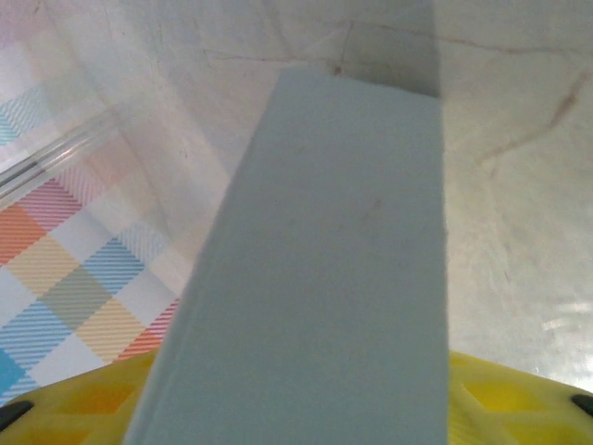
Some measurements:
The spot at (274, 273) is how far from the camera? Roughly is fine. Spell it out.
seven centimetres

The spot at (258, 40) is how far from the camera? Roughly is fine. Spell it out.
eleven centimetres

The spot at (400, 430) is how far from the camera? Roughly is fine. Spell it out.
five centimetres

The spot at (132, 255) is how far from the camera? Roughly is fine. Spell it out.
seventy-two centimetres

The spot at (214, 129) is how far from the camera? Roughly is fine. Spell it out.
seventeen centimetres

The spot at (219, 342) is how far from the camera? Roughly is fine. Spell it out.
six centimetres

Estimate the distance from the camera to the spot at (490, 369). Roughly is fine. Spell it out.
seven centimetres

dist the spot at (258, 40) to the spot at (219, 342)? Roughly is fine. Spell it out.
nine centimetres

